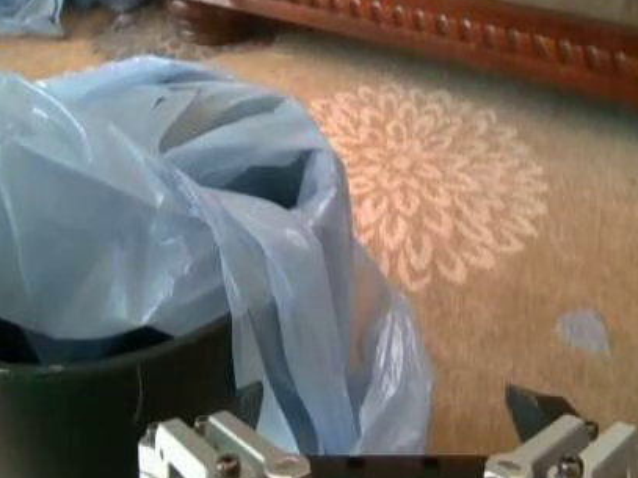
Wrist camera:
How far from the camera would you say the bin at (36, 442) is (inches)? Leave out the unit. 8.8
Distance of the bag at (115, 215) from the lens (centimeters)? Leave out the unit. 23.4
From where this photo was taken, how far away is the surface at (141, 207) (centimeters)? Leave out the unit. 23.0
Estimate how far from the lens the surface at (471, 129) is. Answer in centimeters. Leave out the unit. 86.5
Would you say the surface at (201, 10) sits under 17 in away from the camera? no
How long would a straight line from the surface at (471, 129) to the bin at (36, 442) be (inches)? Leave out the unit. 30.5
